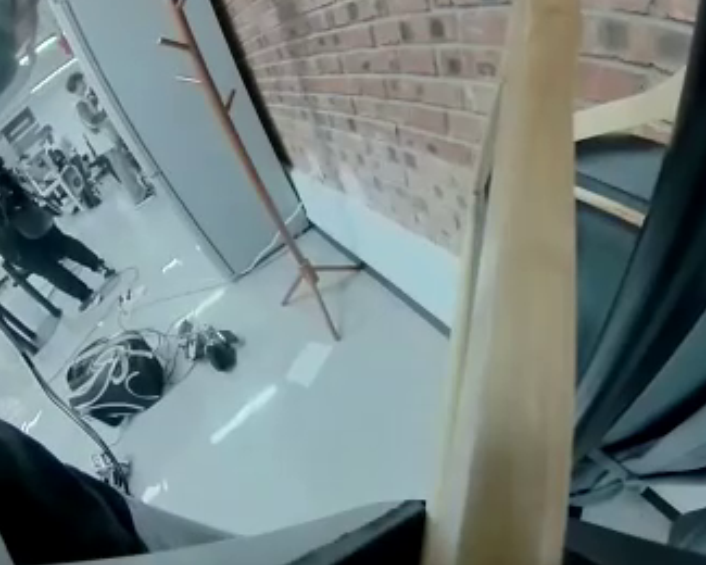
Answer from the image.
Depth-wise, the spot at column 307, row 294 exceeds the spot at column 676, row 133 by 1.47 m.
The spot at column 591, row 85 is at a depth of 0.33 m.
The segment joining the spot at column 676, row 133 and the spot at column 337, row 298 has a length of 1.41 m.
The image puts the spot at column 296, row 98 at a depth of 1.21 m.
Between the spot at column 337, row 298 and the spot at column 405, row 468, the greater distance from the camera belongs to the spot at column 337, row 298.
